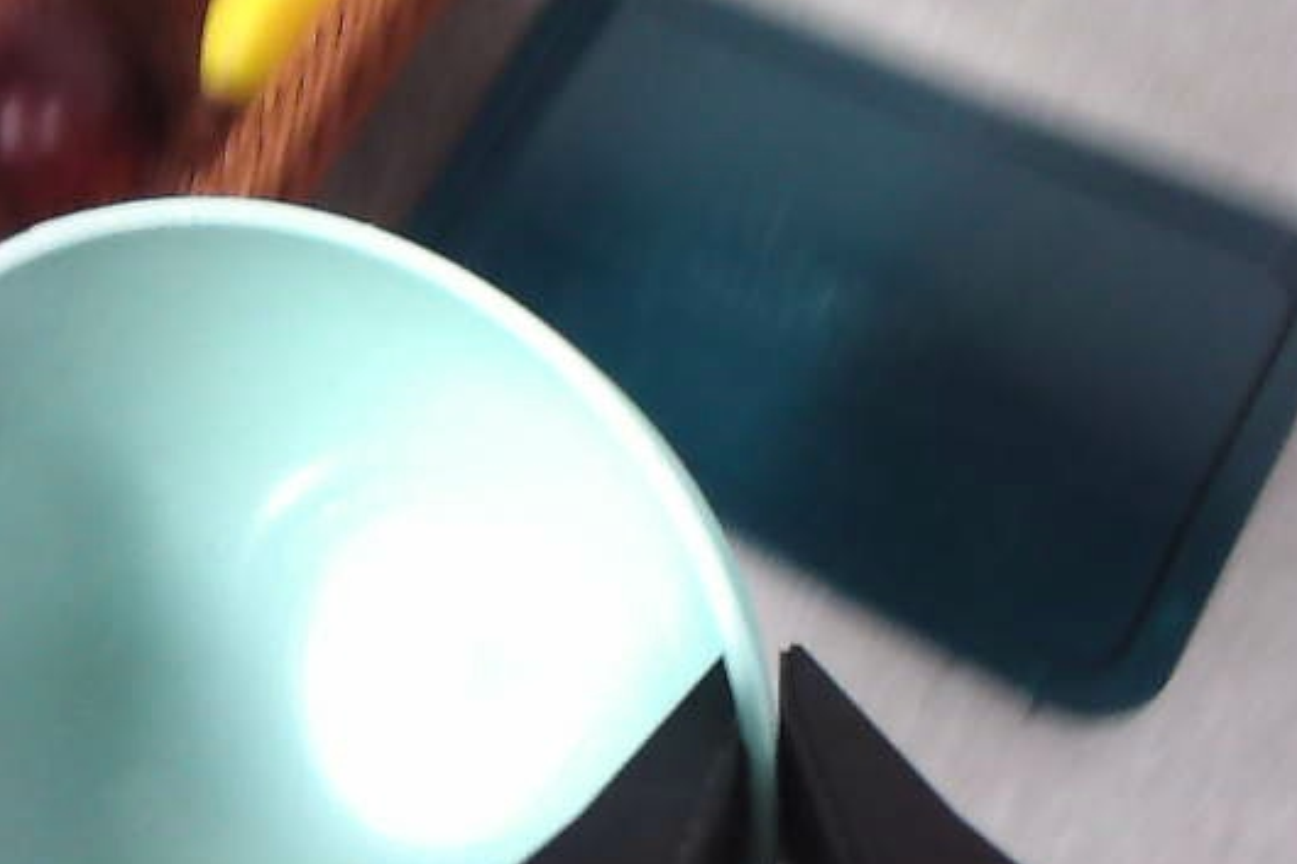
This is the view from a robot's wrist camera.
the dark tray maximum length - 10.5 inches
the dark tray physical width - 5.9 inches
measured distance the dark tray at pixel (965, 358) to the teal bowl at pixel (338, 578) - 8.3 inches
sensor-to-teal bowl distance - 6.2 inches
